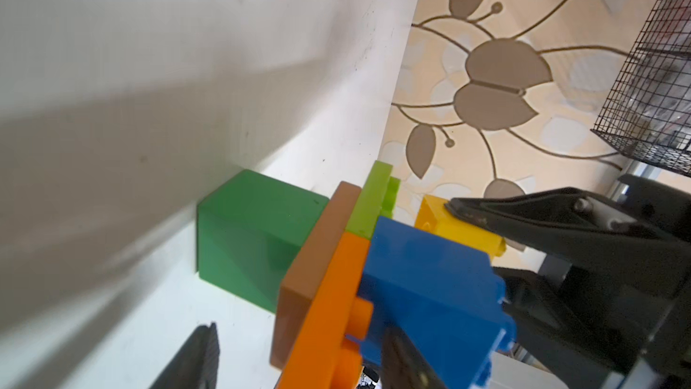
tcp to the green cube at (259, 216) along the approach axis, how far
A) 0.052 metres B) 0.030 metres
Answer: B)
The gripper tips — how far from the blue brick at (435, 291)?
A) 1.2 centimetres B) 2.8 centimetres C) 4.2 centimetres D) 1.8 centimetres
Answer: C)
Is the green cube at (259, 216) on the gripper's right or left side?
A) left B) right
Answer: A)
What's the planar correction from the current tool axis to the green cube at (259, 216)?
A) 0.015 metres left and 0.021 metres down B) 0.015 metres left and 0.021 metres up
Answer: B)
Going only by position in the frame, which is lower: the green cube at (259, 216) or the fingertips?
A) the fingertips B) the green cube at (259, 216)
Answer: A)
